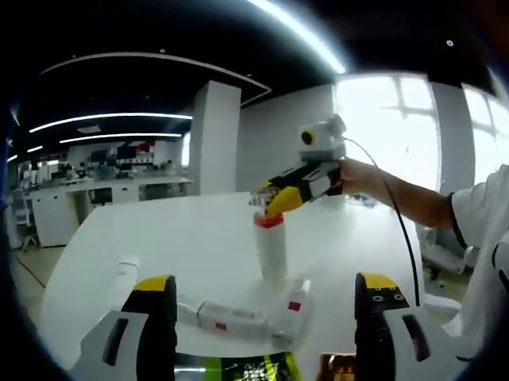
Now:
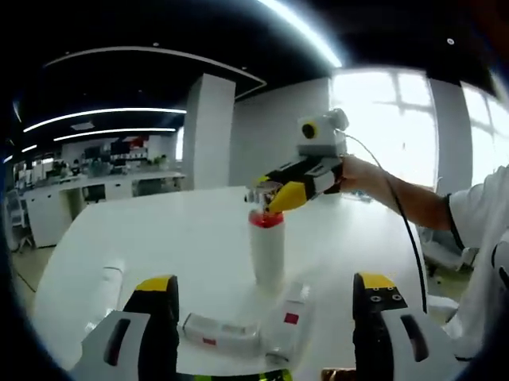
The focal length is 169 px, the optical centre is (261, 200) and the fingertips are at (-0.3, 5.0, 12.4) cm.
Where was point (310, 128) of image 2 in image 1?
[308, 136]
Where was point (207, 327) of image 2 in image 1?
[219, 312]
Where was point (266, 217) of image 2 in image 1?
[267, 219]
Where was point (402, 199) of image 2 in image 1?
[398, 198]
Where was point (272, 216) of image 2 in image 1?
[273, 217]
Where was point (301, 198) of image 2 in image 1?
[297, 201]
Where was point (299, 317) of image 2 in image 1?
[301, 305]
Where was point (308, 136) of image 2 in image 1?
[307, 143]
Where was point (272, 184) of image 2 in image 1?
[271, 189]
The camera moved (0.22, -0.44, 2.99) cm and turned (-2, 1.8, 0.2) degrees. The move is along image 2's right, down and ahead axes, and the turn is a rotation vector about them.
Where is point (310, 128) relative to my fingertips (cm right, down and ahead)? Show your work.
Match in image 1: (308, 136)
Lens distortion: small
Without the rotation = (308, 136) rotated by (2, -1.8, -0.2) degrees = (303, 130)
Disparity in x = 303 − 310 = -7 px, too small to triangulate
Depth by eye ≈ 23.0 cm
Right of the camera ≈ 7.3 cm
Down from the camera ≈ -10.7 cm
Offset = (right, down, depth) − fingertips = (7.3, -10.7, 23.0) − (-0.3, 5.0, 12.4) = (7.6, -15.7, 10.6) cm
Between the fingers? no
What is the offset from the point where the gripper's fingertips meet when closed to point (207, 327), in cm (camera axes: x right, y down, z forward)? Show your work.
Match in image 1: (219, 312)
Lens distortion: too large to triangulate
Depth by eye ≈ 13.4 cm
Right of the camera ≈ -5.8 cm
Down from the camera ≈ 13.5 cm
Offset = (right, down, depth) − fingertips = (-5.8, 13.5, 13.4) − (-0.3, 5.0, 12.4) = (-5.5, 8.5, 1.0) cm
Between the fingers? no
